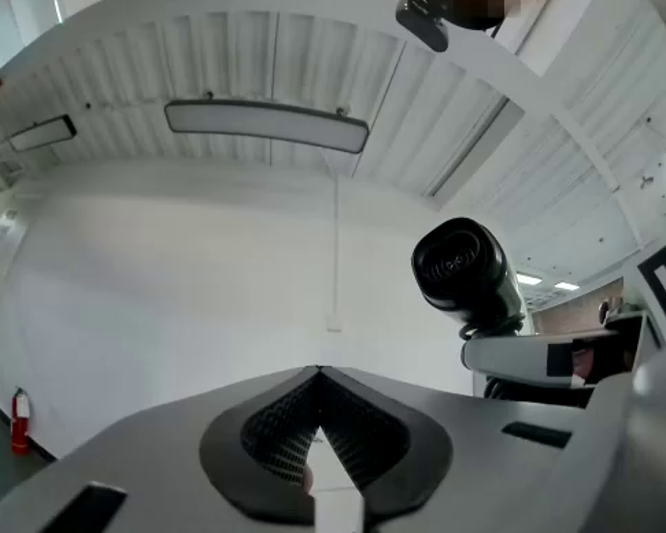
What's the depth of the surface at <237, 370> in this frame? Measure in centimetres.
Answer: The depth is 92.1 centimetres.
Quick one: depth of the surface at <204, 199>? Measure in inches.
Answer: That's 50.0 inches.
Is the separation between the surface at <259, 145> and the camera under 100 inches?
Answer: yes
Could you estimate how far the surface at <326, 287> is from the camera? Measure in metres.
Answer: Its depth is about 1.223 metres.
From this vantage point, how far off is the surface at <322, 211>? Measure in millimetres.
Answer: Looks like 1454 millimetres.
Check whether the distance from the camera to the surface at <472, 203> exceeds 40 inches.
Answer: yes
